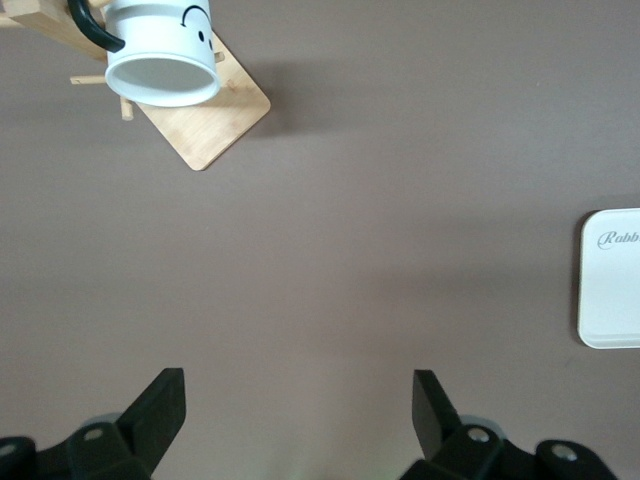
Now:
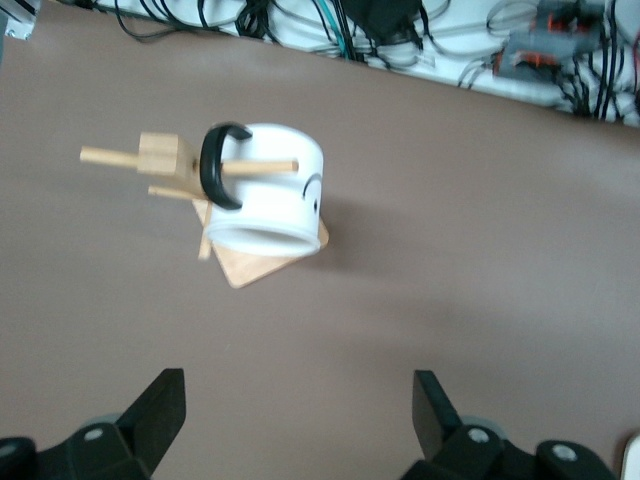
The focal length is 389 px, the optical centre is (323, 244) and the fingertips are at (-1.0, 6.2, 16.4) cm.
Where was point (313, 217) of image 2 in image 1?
[201, 45]
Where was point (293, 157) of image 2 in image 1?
out of view
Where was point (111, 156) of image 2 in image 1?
out of view
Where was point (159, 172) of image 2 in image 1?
[27, 14]
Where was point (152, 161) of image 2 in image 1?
[17, 5]
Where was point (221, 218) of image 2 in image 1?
[113, 61]
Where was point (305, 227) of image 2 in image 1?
[194, 55]
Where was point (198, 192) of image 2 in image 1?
[88, 44]
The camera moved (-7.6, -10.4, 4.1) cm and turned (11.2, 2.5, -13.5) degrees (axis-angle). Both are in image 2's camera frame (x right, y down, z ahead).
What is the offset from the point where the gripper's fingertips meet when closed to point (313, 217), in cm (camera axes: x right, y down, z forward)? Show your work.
Same point in image 1: (201, 45)
Lens distortion: small
With the camera's turn undone = (201, 45) rotated by (-11.2, -2.5, 13.5) degrees = (231, 108)
Parallax in y = 108 - 217 = -109 px
Pixels from centre = 108 - 244 = -136 px
Depth = (focal length * move down - pixels from centre * move ahead) / parallax = (389 * (-10.4) - (-136) * 4.1) / (-109) = (-4045.6 - (-557.6)) / (-109) = -3488 / (-109) = 32.0 cm
Right of the camera = (x - centre x) * depth / focal length = (313 - 323) * 32.0 / 389 = -0.8 cm
Down from the camera = (y - centre y) * depth / focal length = (217 - 244) * 32.0 / 389 = -2.2 cm
Offset = (right, down, depth) - fingertips = (-0.8, -2.2, 32.0) - (-1.0, 6.2, 16.4) = (0.2, -8.4, 15.6) cm
Between the fingers? no
